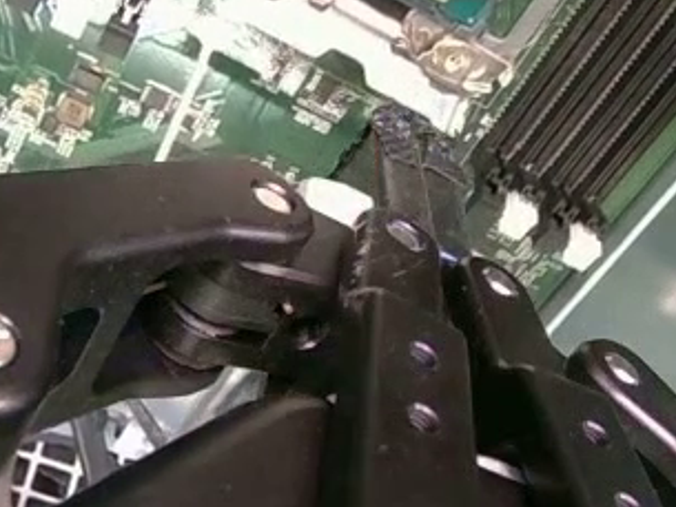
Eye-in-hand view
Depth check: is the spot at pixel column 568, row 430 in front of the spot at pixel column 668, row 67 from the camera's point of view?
yes
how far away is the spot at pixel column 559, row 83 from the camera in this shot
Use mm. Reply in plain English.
It's 213 millimetres away.
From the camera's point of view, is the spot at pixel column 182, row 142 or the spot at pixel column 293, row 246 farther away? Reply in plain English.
It's the spot at pixel column 182, row 142.
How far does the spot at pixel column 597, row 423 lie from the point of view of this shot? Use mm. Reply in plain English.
The depth is 98 millimetres.
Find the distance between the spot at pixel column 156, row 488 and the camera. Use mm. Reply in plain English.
That's 69 millimetres.
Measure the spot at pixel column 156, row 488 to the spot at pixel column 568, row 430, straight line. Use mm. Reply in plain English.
roughly 46 millimetres
